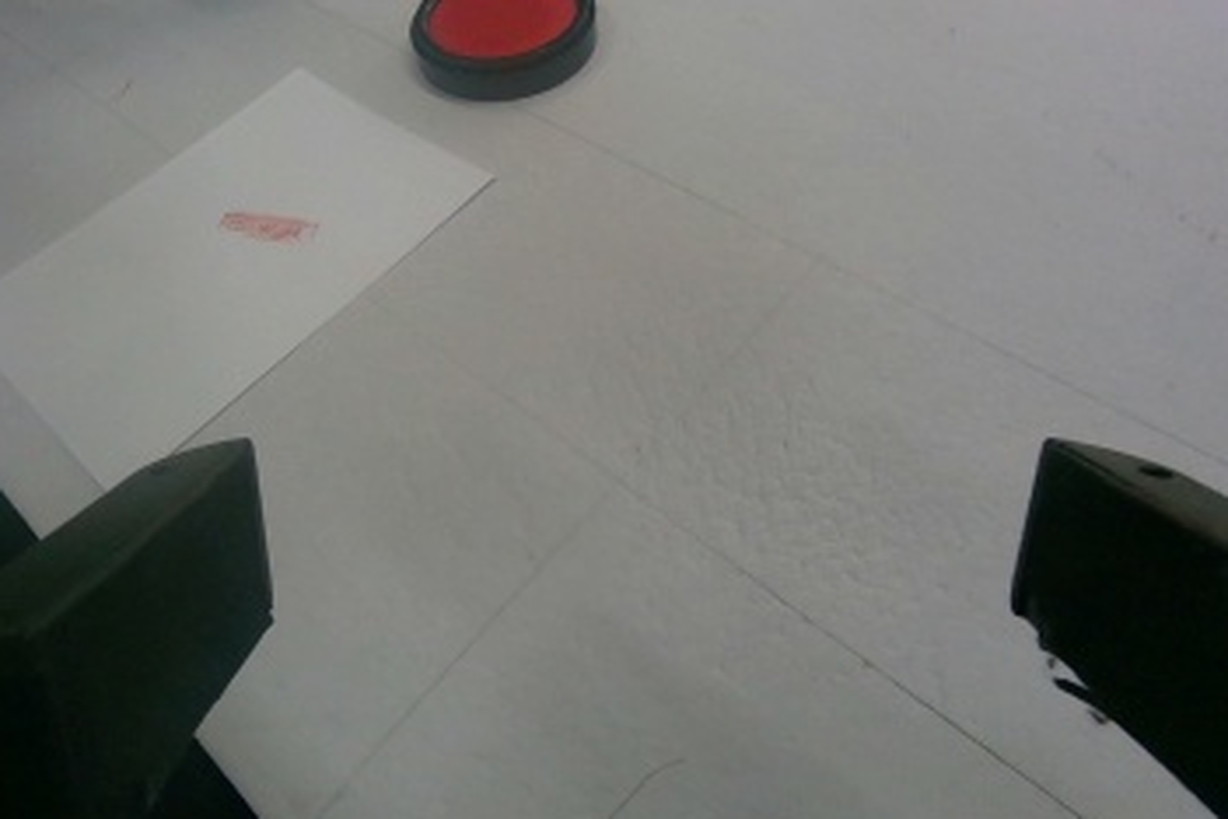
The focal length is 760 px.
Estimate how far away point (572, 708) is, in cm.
16.4
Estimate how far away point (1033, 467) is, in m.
0.18
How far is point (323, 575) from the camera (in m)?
0.18
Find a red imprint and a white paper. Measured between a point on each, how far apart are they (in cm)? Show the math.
Red imprint: pixel (274, 229), depth ≈ 24.8 cm
White paper: pixel (145, 320), depth ≈ 23.4 cm
Offset in the image plane ≈ 4.7 cm
Depth offset = 24.8 − 23.4 = 1.4 cm
Distance = √(offset in the image plane² + depth offset²) = √(4.7² + 1.4²) = 4.9 cm
